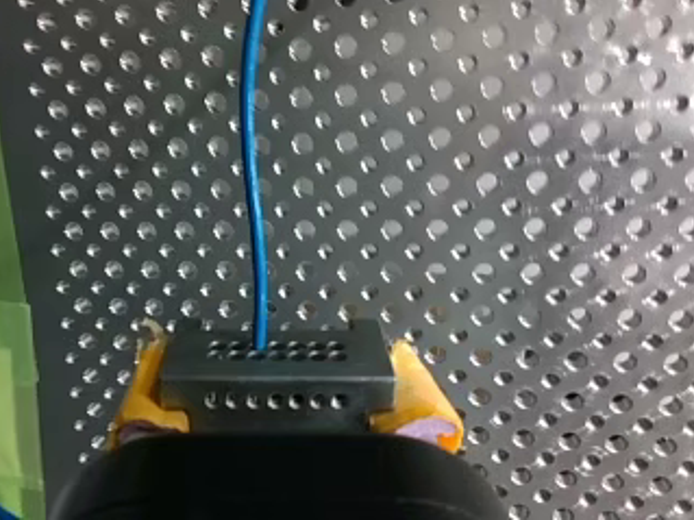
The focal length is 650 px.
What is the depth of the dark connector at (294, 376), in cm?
11.4
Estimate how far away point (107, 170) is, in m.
0.321
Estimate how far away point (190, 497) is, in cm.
7.6
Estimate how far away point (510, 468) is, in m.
0.314
